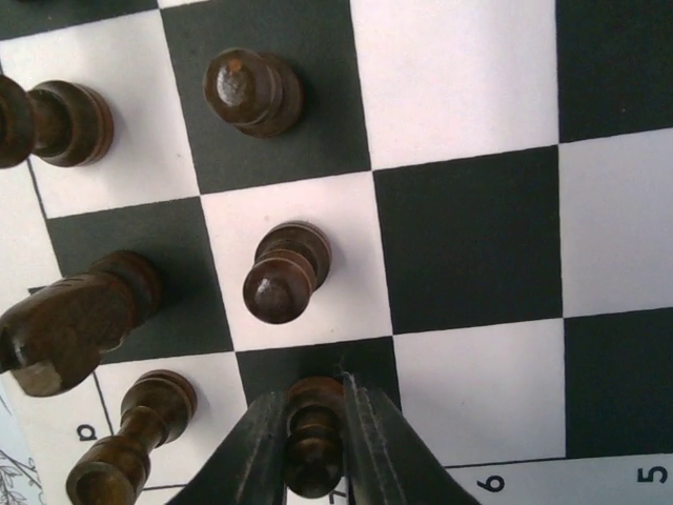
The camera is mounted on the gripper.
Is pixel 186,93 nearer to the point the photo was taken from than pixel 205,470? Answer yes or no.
no
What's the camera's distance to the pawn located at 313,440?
8.4 centimetres
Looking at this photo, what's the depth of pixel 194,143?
9.3 centimetres
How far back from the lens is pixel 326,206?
9.6 centimetres
